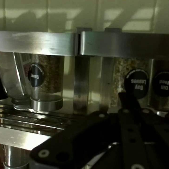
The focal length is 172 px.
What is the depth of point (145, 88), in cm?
18.6
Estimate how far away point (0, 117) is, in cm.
27.6
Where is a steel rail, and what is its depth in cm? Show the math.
Pixel: (31, 43)
Opposite edges: (9, 51), (10, 31)
Size in pixels = √((10 - 9)² + (51 - 31)²) = 20 px
Actual size ≈ 2.4 cm
Distance = focal length · actual size / size in pixels = 172 · 2.4 / 20 = 20.6 cm
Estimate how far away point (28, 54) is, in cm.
24.9
